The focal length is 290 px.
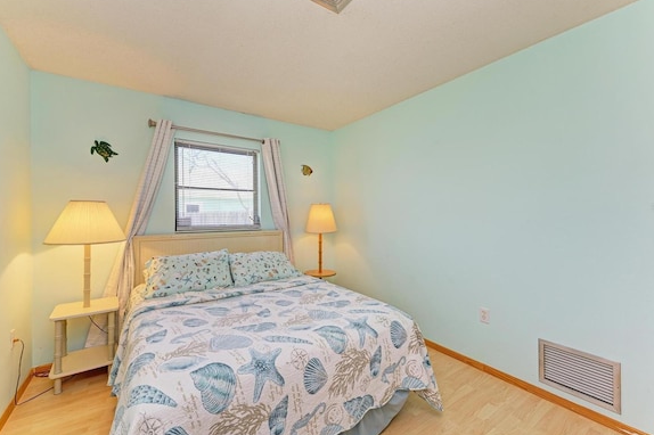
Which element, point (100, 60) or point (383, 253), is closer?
point (100, 60)

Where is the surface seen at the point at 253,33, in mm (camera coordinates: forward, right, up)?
(1827, -478, 1201)

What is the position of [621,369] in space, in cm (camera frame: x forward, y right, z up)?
(172, 173, -89)

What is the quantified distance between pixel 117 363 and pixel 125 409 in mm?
1035

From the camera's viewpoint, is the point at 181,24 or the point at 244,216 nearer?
the point at 181,24

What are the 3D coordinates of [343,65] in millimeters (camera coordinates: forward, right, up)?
(2239, 132, 1212)

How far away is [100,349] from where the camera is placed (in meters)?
2.42

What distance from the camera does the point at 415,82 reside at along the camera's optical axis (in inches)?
101

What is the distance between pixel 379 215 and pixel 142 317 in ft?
7.88

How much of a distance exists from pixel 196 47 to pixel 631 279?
10.2ft

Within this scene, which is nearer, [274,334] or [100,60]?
[274,334]

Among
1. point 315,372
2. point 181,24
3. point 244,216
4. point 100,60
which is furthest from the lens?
point 244,216

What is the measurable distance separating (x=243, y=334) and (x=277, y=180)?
215cm

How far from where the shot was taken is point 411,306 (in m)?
2.98

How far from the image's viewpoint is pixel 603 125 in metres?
1.74

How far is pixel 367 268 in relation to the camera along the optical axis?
11.5 feet

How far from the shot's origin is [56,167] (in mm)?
2383

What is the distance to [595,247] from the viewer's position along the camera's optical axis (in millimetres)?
1796

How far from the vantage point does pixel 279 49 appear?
79.1 inches

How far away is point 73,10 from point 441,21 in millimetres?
2172

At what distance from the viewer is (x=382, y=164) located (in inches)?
129

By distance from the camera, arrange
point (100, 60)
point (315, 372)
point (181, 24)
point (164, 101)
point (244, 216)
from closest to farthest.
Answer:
1. point (315, 372)
2. point (181, 24)
3. point (100, 60)
4. point (164, 101)
5. point (244, 216)

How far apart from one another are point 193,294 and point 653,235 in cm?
301
